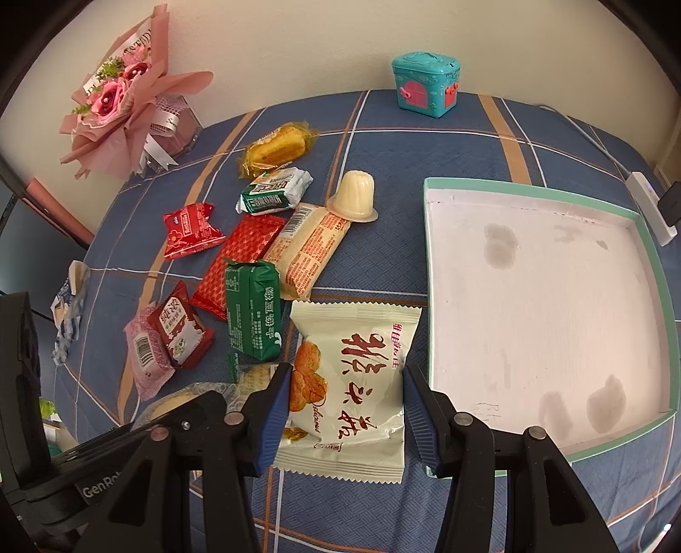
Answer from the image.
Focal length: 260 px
The camera is separated from the jelly cup at (356, 196) by 211 mm.
The camera is separated from the green-rimmed tray at (430, 264) by 176 mm.
Relative to the camera, the white snack packet at (353, 383) sits at a depth of 109 mm.
